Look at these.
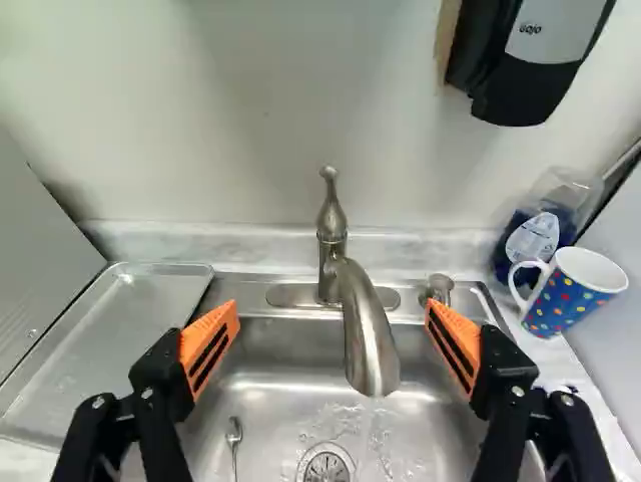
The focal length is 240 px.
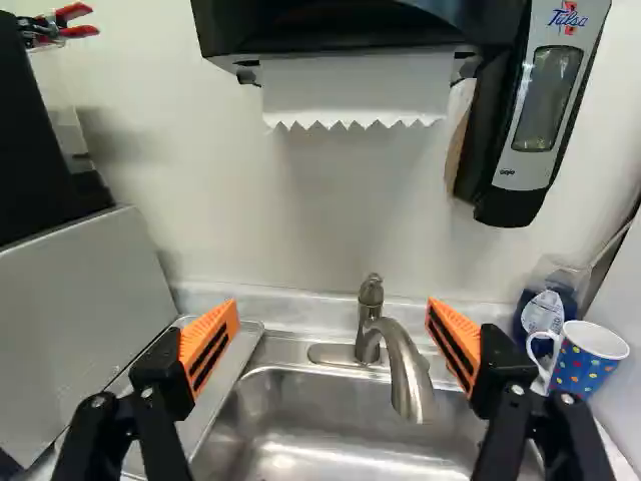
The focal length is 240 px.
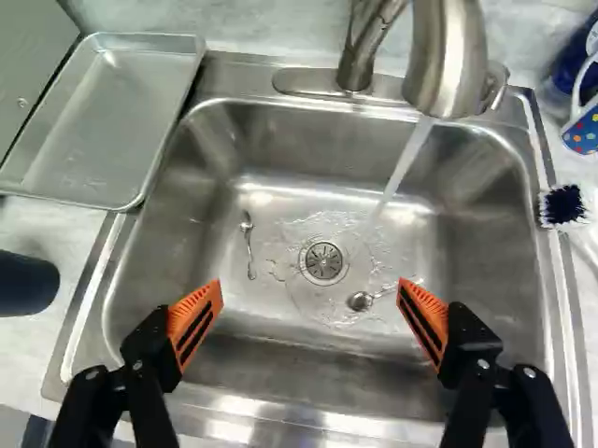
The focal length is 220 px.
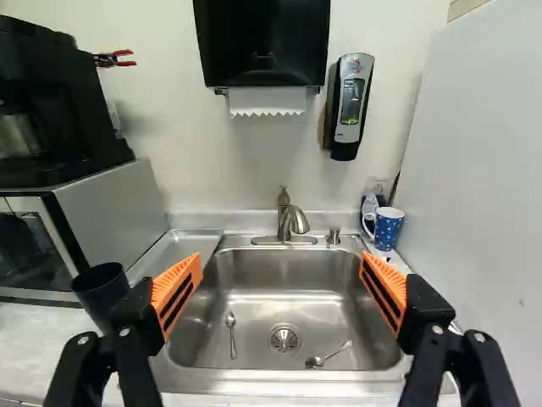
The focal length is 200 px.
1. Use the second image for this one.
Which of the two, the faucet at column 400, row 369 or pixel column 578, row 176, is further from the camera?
Pixel column 578, row 176
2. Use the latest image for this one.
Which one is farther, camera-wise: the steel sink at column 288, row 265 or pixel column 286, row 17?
The steel sink at column 288, row 265
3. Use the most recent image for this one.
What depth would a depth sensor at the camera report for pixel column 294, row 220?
56.0 cm
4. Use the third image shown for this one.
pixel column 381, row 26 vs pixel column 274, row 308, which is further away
Pixel column 274, row 308
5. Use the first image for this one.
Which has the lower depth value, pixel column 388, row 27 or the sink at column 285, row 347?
Pixel column 388, row 27
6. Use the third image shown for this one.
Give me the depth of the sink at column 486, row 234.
36.8 cm
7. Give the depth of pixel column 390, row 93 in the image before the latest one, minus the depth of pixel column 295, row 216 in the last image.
-20.9 cm
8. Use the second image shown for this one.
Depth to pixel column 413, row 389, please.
26.7 cm
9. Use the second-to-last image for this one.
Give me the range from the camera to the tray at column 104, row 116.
35.1 cm
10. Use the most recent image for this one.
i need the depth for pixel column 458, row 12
49.4 cm
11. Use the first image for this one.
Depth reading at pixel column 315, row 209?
46.3 cm
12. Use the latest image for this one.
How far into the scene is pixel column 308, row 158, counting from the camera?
77.1 cm
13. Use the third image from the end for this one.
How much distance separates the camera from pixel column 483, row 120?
35.8 cm
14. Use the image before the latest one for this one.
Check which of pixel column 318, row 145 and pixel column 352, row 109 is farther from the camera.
Pixel column 318, row 145
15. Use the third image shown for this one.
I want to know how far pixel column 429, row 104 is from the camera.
14.3 cm
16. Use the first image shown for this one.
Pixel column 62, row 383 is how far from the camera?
35.5 cm
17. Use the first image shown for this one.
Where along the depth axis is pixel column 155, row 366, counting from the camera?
11.3 cm
